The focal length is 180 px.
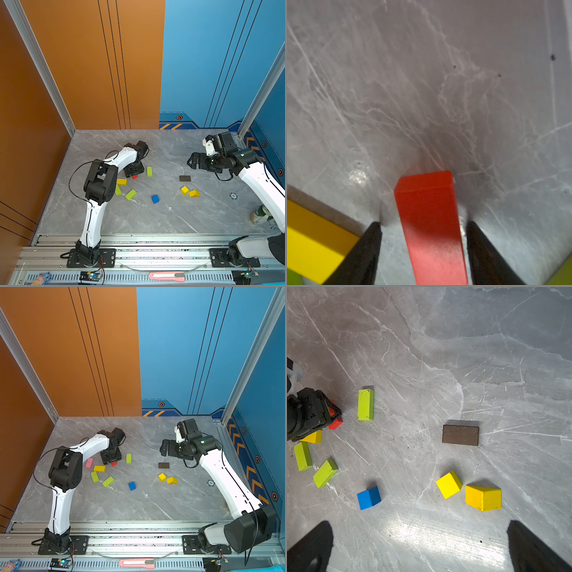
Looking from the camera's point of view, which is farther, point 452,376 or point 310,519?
point 310,519

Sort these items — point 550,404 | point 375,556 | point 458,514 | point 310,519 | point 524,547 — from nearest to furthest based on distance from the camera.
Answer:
point 524,547
point 550,404
point 458,514
point 375,556
point 310,519

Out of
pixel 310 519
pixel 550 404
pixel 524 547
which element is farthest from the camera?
pixel 310 519

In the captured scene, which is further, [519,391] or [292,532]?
[292,532]

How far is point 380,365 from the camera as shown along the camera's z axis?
378 millimetres

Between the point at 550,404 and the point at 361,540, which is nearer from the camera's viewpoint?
the point at 550,404

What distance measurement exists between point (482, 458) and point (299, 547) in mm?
273

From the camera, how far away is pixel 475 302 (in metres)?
0.325

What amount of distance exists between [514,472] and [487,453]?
0.155ft

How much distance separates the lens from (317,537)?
3.14 inches

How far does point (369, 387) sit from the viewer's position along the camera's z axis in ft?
1.256

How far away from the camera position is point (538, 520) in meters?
0.275

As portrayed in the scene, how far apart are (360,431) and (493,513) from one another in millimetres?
296

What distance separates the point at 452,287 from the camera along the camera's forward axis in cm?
34.1

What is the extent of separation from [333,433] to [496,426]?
0.352 meters

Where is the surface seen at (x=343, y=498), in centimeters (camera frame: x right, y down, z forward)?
(-19.2, 14.2, 38.6)

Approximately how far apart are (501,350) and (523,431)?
0.131 metres

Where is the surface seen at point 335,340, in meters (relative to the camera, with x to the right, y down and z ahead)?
(-0.231, -0.204, 0.423)

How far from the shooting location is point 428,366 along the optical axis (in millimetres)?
346

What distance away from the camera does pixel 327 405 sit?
0.357 meters

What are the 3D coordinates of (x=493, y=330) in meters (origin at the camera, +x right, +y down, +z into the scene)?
(0.110, -0.160, 0.312)

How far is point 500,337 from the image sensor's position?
308 millimetres

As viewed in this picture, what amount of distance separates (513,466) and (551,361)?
0.534ft
